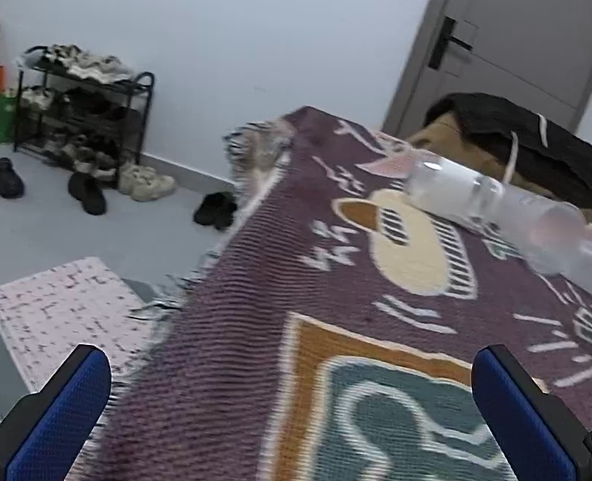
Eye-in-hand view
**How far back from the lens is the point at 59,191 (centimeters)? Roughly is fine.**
About 162 centimeters.

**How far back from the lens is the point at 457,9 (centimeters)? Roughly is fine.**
About 153 centimeters.

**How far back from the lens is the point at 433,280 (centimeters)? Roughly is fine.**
About 34 centimeters.

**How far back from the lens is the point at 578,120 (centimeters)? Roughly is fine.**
About 167 centimeters.

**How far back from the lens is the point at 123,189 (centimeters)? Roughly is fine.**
About 178 centimeters.

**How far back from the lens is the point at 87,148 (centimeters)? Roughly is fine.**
About 171 centimeters.

